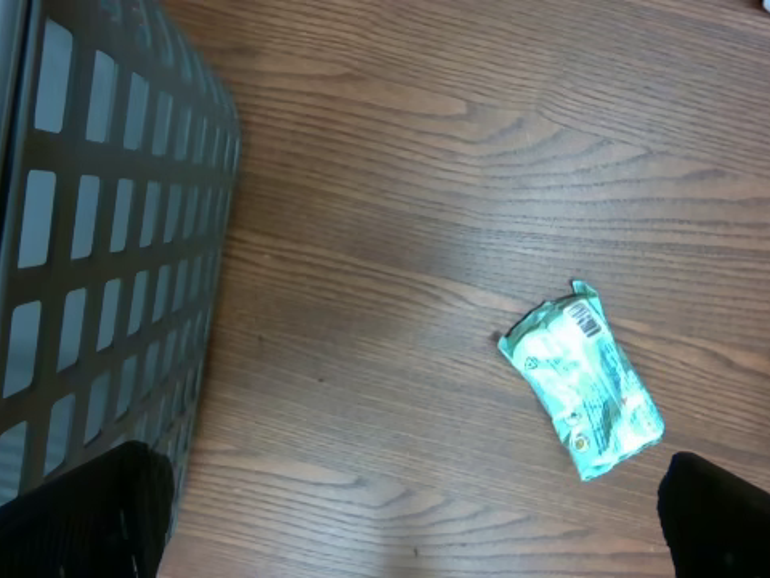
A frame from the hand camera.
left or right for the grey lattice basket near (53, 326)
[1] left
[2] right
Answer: 1
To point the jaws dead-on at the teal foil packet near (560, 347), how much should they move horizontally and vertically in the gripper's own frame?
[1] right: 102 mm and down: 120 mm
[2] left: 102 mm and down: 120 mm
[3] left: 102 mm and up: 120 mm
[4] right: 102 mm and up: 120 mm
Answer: 1
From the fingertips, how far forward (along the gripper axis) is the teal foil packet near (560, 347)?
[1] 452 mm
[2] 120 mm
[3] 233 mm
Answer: 3
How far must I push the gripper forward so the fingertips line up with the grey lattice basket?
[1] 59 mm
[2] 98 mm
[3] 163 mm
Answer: 1
